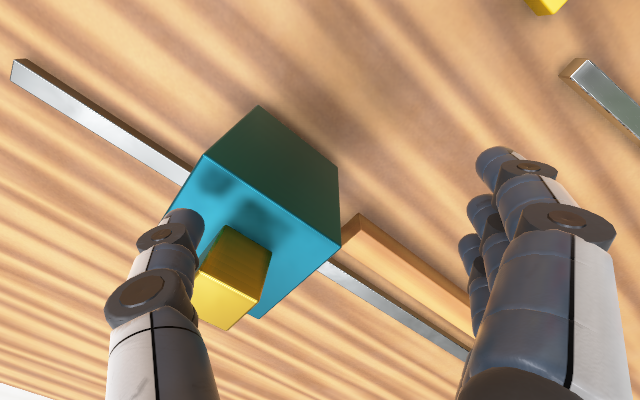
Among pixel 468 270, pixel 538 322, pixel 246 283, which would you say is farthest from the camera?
pixel 246 283

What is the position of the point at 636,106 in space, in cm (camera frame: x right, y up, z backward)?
(27.9, 8.3, -24.0)

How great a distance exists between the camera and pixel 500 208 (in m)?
0.088

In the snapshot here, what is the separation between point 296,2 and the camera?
22.4cm

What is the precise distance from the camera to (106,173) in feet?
1.023

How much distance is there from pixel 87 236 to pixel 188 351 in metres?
0.402

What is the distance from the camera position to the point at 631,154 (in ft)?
0.913

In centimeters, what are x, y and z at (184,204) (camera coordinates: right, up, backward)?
(-8.0, -0.3, -16.1)

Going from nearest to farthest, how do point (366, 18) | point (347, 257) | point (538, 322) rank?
1. point (538, 322)
2. point (366, 18)
3. point (347, 257)

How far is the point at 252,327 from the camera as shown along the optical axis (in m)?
0.450

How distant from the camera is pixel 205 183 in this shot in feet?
0.504

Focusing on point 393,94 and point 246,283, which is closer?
point 246,283

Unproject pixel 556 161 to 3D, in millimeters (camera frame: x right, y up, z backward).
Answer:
(248, 40, -285)

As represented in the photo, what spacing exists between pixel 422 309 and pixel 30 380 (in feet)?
2.658

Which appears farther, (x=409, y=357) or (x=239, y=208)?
(x=409, y=357)

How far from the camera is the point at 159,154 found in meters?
0.283

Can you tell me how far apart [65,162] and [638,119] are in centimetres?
57.9

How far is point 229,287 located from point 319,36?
215mm

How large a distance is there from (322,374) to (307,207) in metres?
0.471

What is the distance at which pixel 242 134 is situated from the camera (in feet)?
0.621

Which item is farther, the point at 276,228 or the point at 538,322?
the point at 276,228

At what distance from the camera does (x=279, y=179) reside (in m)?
0.180

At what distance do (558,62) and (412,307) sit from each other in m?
0.338
